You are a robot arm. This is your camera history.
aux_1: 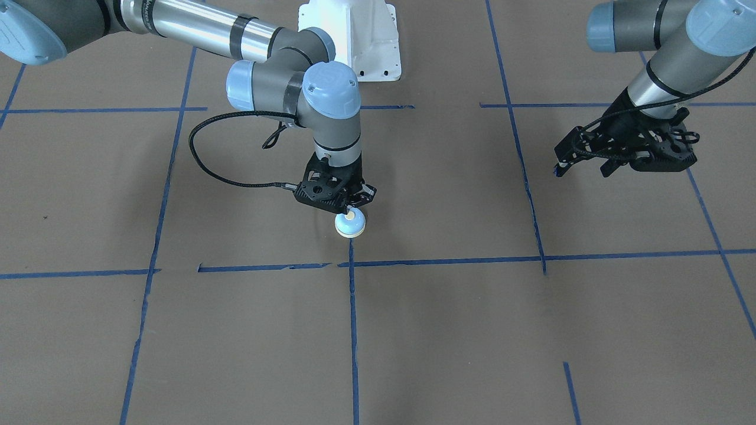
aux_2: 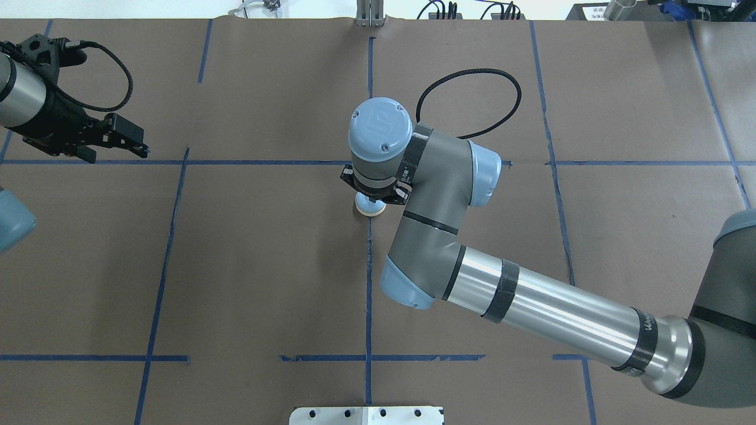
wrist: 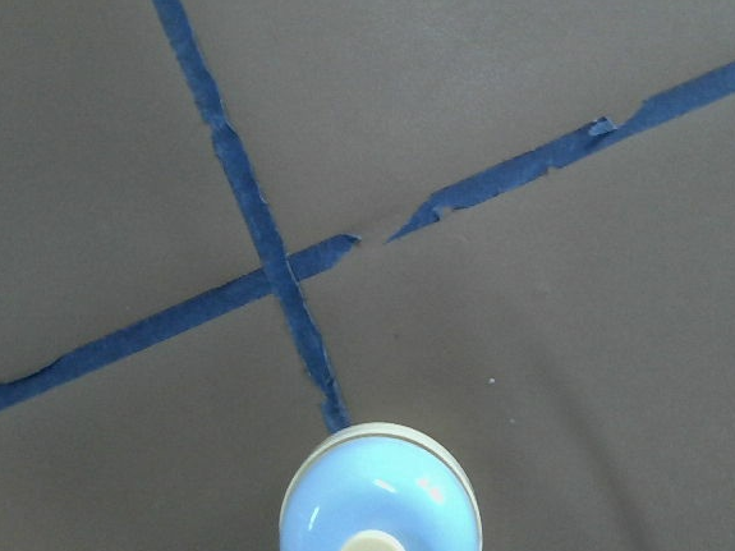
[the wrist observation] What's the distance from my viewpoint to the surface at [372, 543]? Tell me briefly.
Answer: Depth: 15.7 cm.
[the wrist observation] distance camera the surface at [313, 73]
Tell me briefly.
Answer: Depth: 21.8 cm.
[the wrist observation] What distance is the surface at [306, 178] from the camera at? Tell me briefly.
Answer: Depth: 21.4 cm.
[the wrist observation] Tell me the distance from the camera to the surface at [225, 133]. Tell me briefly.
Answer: I'd estimate 21.8 cm.
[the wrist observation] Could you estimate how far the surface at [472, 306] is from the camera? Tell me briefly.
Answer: Its depth is about 20.4 cm.
